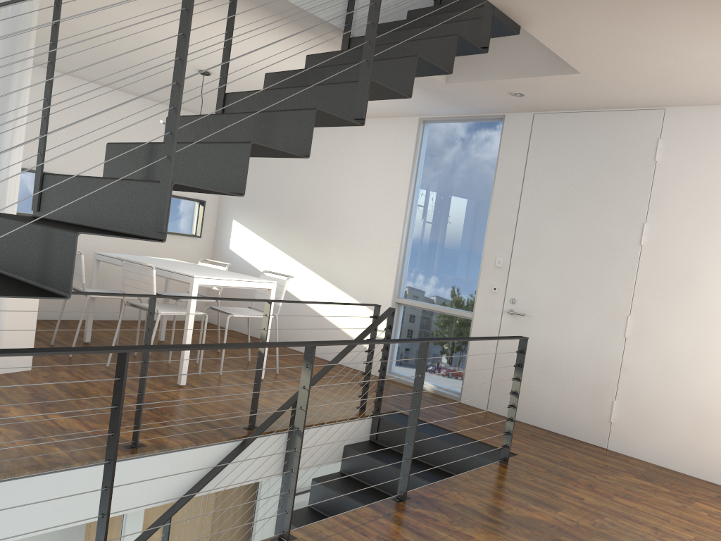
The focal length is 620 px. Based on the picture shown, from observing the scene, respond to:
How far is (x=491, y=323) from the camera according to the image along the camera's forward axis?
182 inches

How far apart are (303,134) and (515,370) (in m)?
1.93

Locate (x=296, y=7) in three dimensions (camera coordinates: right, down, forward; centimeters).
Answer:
(-32, -140, 312)

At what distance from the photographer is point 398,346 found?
209 inches

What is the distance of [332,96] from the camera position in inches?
93.1

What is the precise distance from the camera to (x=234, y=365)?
4.90m

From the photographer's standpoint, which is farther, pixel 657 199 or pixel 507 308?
pixel 507 308

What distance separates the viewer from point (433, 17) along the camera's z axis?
129 inches

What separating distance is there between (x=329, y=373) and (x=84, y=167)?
299cm

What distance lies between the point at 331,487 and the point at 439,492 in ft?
3.13

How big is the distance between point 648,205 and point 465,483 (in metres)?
2.17

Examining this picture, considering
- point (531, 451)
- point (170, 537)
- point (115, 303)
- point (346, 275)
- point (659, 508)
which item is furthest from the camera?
point (115, 303)

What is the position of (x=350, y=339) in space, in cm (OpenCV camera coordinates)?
(-9, 46, 553)

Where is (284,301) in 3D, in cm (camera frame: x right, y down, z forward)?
(-42, 8, 344)

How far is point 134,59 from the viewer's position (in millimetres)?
4635

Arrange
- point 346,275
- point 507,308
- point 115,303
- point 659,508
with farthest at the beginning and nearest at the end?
point 115,303 → point 346,275 → point 507,308 → point 659,508

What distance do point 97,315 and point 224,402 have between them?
285 centimetres

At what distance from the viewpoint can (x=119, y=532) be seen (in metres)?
3.78

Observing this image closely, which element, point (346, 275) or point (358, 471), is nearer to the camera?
point (358, 471)

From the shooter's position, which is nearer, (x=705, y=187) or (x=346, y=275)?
(x=705, y=187)

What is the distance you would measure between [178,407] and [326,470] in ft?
6.09

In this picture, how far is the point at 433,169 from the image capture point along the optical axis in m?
5.12

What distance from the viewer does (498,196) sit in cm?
464
